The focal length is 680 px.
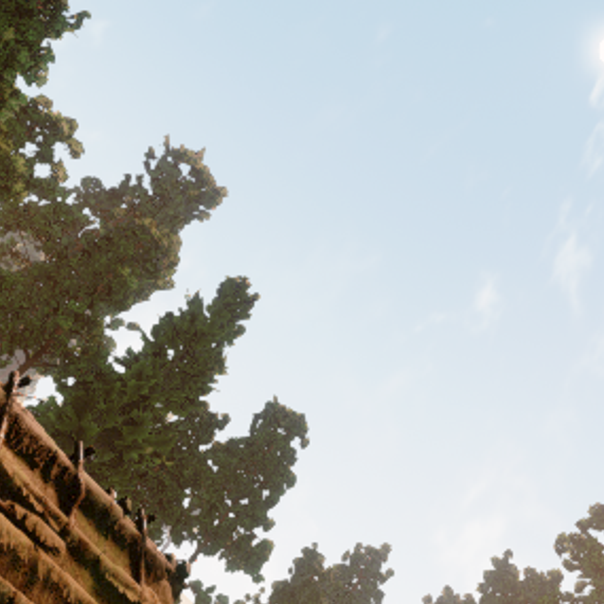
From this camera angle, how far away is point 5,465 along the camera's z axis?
10676 millimetres

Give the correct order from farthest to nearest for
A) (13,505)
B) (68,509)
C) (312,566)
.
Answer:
(312,566), (68,509), (13,505)

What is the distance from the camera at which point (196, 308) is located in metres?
54.9

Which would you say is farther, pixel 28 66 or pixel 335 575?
pixel 335 575

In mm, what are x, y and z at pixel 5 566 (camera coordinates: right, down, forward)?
(-3642, 3437, 9637)

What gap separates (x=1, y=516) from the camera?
32.7 feet

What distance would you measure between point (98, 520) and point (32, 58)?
30.2m

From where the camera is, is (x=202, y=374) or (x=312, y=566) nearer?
(x=202, y=374)

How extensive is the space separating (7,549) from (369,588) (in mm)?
63838

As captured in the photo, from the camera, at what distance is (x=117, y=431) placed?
158 feet

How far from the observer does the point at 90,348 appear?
4775cm

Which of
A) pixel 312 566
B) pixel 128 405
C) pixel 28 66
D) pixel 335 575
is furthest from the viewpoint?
pixel 335 575

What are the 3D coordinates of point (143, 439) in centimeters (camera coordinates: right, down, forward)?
(-1031, 970, 5024)

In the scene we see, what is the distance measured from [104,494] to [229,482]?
46063 millimetres

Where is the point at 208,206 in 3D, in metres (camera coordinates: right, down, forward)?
(-7.91, -8.82, 67.95)

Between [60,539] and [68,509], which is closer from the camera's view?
[60,539]

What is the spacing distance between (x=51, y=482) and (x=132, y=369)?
39.1 meters

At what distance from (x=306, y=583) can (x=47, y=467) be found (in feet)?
178

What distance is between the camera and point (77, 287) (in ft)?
167

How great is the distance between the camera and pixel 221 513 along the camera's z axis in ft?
193

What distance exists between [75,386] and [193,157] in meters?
27.2

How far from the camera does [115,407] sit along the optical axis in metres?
50.0

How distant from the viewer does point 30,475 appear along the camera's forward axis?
11.5 meters
